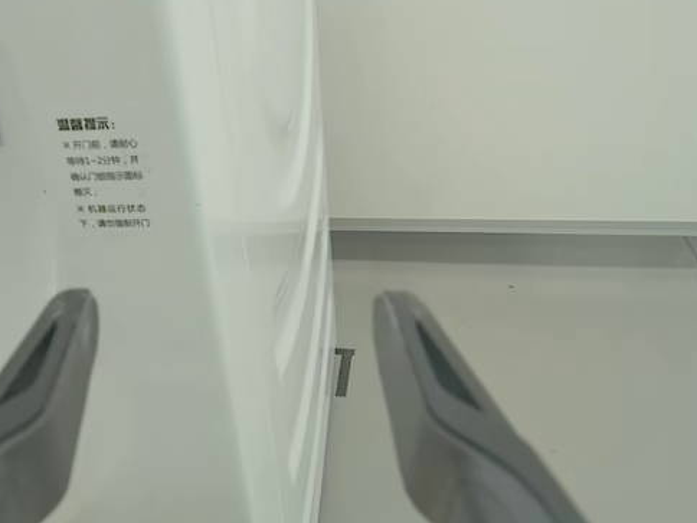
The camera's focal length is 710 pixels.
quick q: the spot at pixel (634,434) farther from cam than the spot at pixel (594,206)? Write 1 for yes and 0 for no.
0

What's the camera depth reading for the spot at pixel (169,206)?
24.6 centimetres

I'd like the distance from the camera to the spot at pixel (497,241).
102.4 centimetres

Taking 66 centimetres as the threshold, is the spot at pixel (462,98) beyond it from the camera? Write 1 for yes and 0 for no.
1

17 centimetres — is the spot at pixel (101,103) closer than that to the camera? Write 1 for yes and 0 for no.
0

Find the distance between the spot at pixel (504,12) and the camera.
77.7 centimetres

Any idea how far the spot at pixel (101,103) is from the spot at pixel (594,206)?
77.5 centimetres

